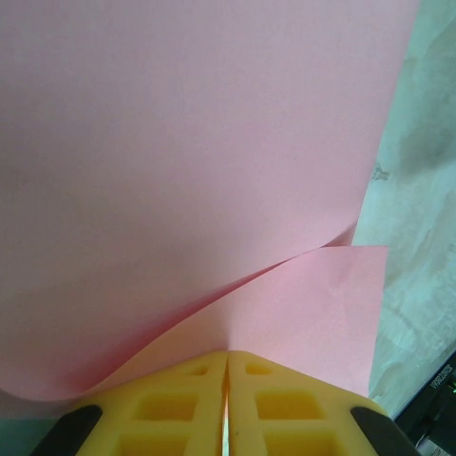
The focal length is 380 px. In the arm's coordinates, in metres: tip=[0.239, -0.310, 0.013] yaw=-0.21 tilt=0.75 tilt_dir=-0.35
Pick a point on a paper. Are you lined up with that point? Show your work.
Paper: at (131, 156)
Where the gripper would land, going straight down: (225, 367)
Error right in the picture ~ -0.018 m
Error up in the picture ~ 0.059 m
Picture right, in the arm's axes = (cos(yaw), sin(yaw)) = (cos(-0.21), sin(-0.21)) = (0.978, -0.208)
Picture up, in the arm's axes = (-sin(yaw), cos(yaw)) = (0.208, 0.978)
Move = error right * picture right + error up * picture up = -0.018 * (0.978, -0.208) + 0.059 * (0.208, 0.978) = (-0.005, 0.061) m
Goal = tip + move = (0.239, -0.310) + (-0.005, 0.061) = (0.234, -0.249) m
Length of the move = sqrt((-0.005)**2 + 0.061**2) = 0.061 m
Lined up (within 0.02 m)? 0.061 >= 0.02, so no
